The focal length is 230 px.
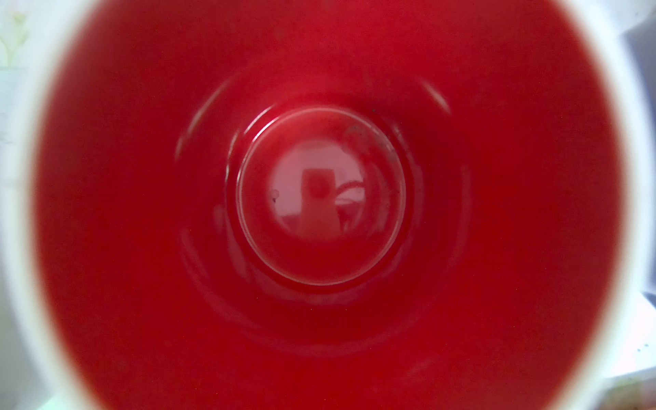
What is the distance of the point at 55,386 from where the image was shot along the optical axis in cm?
3.0

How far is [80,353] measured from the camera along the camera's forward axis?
0.03 m

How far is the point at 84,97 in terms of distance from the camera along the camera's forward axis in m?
0.04

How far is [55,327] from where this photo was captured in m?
0.03

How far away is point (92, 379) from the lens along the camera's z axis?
0.03m

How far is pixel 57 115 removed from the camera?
0.04 m

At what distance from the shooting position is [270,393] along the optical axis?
52mm

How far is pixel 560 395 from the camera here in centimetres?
3.1

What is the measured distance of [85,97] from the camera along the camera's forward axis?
39 millimetres
